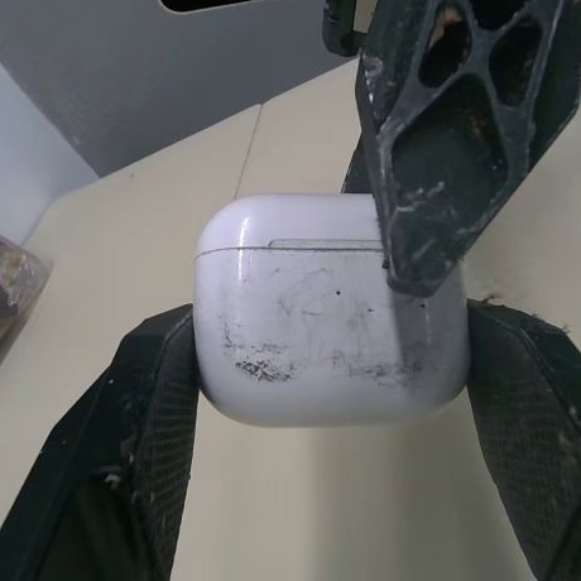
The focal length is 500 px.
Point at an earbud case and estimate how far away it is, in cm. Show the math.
Pixel: (330, 310)
Edges: (193, 312), (466, 308)
Size in the image = √((466 - 193)² + (312 - 308)²) = 273 px
Real size ≈ 4.8 cm
Depth = focal length × real size / size in the image = 500 × 4.8 / 273 = 8.8 cm
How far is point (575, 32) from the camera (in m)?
0.060
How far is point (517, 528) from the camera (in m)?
0.075
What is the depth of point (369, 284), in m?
0.085
